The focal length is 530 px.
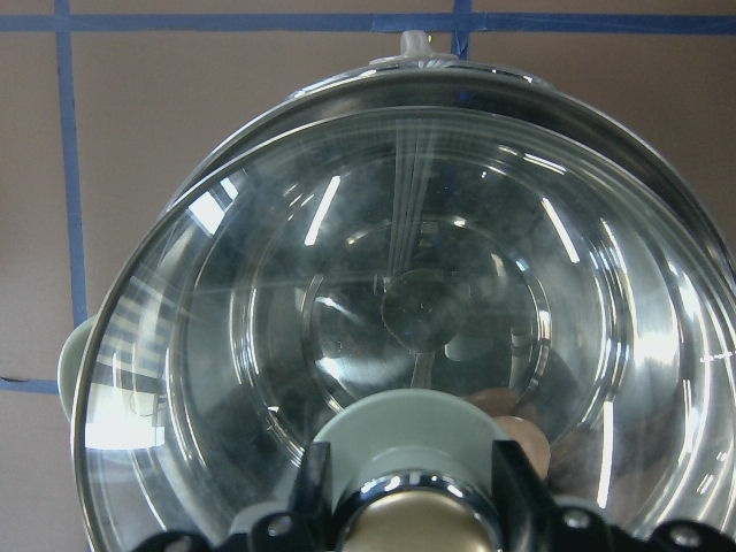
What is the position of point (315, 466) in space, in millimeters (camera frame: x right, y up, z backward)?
(-15, -49, -134)

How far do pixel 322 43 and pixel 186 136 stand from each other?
0.329 ft

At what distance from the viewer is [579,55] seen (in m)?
0.294

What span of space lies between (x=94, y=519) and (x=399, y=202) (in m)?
0.171

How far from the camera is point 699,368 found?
187 mm

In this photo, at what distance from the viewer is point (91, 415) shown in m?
0.183

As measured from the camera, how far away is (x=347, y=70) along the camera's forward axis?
12.18 inches

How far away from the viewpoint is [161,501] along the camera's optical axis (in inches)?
8.13

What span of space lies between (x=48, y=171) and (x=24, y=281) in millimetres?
76

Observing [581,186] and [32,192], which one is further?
[32,192]

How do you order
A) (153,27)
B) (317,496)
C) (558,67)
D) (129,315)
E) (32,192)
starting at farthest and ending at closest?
(32,192) → (153,27) → (558,67) → (129,315) → (317,496)

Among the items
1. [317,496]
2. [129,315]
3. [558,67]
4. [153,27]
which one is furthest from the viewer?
[153,27]

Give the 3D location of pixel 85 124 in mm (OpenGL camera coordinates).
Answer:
(-182, 93, -333)

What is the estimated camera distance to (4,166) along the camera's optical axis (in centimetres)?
34.4

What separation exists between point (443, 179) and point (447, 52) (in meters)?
0.108

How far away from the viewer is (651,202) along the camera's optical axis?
0.582 ft

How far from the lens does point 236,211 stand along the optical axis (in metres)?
0.207

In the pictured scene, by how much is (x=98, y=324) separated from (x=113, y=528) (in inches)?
2.89

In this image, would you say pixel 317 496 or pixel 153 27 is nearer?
pixel 317 496

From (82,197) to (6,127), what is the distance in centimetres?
6.6

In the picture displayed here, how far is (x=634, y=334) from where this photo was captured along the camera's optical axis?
22.1 centimetres

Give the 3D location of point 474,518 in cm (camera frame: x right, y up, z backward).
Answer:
(2.3, -5.7, -12.4)

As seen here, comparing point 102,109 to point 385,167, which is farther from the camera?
point 102,109
